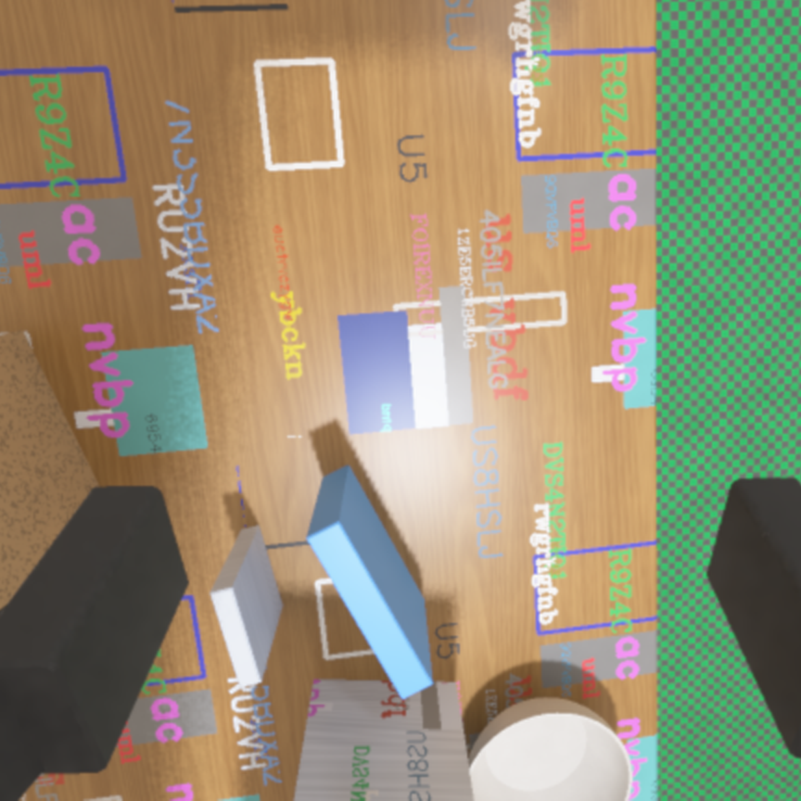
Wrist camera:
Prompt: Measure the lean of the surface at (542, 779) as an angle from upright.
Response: 89°

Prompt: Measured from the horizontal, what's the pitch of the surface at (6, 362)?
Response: 90°

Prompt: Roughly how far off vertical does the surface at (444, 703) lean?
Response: 0°

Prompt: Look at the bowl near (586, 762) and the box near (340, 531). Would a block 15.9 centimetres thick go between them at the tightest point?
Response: no

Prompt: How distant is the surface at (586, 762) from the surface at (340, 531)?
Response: 25.0 centimetres

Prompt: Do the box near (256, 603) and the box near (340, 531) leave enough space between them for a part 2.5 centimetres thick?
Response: yes

